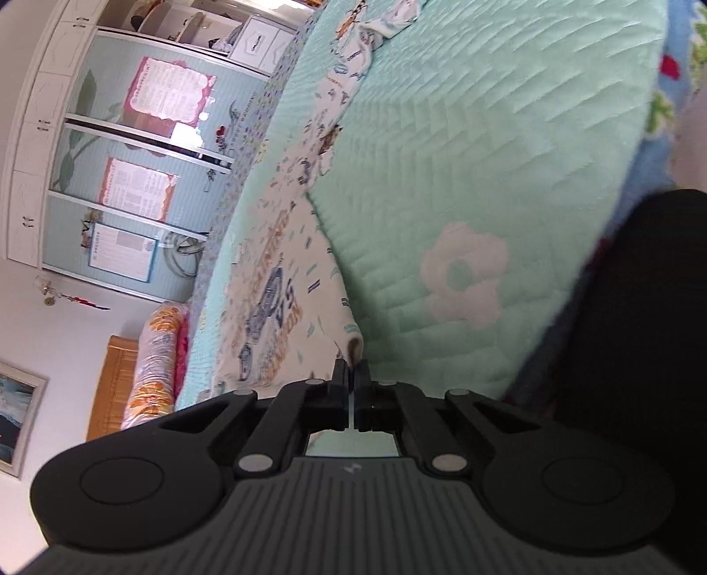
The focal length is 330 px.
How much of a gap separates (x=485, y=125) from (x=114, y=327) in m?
2.782

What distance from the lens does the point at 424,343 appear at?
6.04 inches

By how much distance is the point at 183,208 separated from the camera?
2.251 meters

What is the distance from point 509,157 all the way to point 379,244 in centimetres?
10.0

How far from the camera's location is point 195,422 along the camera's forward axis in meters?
0.073

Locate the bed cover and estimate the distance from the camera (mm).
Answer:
(464, 155), 151 mm

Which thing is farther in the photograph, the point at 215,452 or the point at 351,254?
the point at 351,254

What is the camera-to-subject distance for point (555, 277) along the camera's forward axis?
0.100m

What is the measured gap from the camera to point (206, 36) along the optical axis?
190.7 cm

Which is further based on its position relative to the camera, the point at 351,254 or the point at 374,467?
the point at 351,254

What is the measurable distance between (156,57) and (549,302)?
265.0 cm

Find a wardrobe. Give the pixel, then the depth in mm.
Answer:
[133, 155], 1878 mm

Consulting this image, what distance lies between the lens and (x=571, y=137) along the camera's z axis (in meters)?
0.097

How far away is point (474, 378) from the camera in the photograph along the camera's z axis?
0.124 metres

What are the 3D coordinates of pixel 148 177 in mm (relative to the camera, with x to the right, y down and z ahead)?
(-1553, -834, 2014)

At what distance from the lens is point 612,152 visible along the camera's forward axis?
0.267 feet

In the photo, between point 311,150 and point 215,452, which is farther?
point 311,150

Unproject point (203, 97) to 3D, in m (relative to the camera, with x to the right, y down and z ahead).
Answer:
(-1.086, -1.368, 1.890)

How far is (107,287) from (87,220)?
0.612 m
